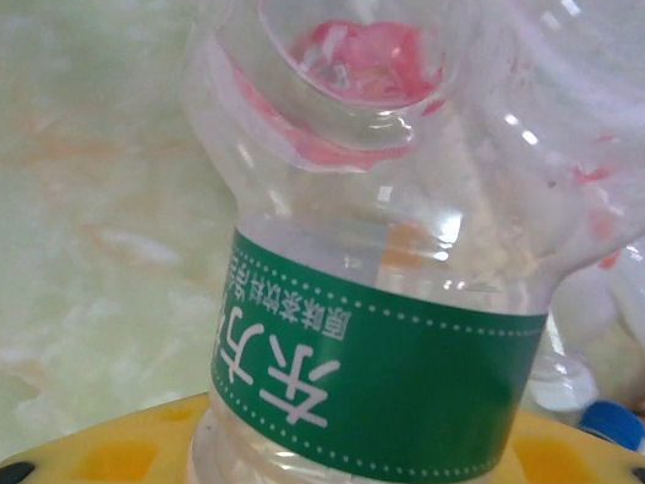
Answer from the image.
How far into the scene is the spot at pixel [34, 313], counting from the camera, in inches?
about 6.6 inches
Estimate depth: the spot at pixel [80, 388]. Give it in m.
about 0.172 metres
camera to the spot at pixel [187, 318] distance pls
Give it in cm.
about 19.3 centimetres
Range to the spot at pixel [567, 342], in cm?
about 21.9 centimetres
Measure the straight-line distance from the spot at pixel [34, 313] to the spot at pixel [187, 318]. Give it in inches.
about 2.1 inches
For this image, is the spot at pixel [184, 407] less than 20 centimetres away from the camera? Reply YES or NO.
YES
